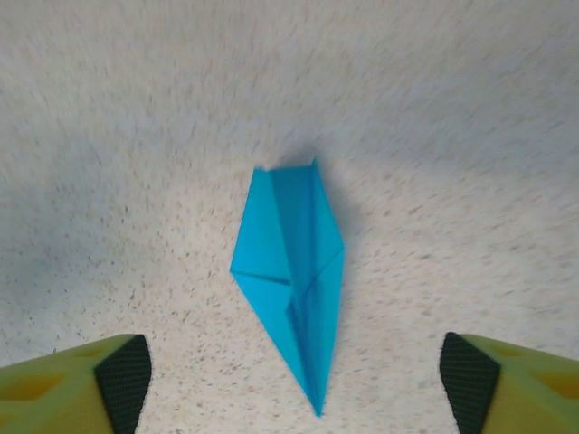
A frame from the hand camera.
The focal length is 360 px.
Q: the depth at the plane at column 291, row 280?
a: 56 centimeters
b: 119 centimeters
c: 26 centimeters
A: c: 26 centimeters
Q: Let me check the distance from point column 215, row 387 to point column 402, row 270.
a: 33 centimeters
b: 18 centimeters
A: b: 18 centimeters
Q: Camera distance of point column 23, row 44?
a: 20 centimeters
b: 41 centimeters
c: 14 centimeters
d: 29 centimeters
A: b: 41 centimeters
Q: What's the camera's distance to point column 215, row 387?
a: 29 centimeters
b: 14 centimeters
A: a: 29 centimeters
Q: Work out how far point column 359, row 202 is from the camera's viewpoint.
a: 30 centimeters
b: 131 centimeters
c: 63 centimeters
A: a: 30 centimeters
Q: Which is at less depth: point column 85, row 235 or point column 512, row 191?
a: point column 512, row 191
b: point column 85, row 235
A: a: point column 512, row 191
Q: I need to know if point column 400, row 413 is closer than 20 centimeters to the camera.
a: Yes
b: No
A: b: No
